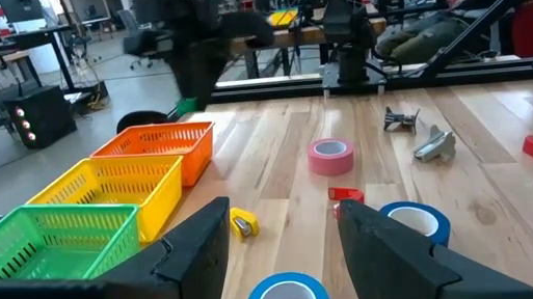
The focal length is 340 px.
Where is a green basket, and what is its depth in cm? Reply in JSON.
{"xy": [55, 241], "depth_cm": 37.1}
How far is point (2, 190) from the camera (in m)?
2.535
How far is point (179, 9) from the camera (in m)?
0.337
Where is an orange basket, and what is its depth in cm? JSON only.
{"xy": [175, 138], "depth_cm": 53.9}
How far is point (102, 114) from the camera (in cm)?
394.5
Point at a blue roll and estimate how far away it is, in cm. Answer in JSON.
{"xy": [288, 288], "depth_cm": 26.3}
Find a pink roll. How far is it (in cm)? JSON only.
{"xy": [329, 151], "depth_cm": 46.5}
